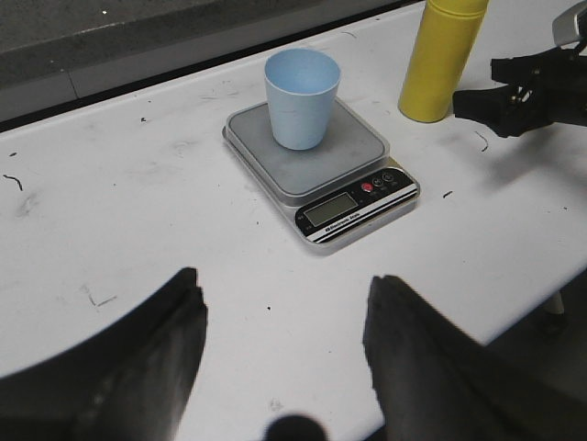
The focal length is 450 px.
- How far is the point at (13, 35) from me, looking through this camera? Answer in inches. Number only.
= 19.5
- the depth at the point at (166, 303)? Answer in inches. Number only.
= 3.8
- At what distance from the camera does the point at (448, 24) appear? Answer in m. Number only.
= 0.475
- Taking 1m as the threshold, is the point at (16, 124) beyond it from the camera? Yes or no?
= no
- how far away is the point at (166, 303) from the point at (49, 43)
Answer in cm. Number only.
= 50.4
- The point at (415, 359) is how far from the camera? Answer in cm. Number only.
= 9.0
